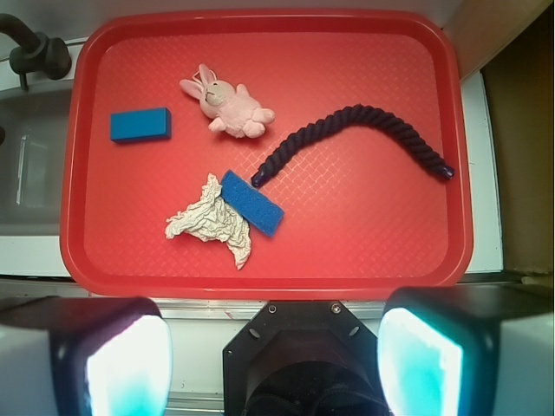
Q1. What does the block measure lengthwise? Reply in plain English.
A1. Judging from the image, the block is about 6.6 cm long.

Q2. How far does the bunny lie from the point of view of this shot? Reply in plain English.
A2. From the lens, the bunny is about 27.7 cm away.

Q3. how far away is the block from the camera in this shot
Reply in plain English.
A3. The picture puts the block at a depth of 29.9 cm.

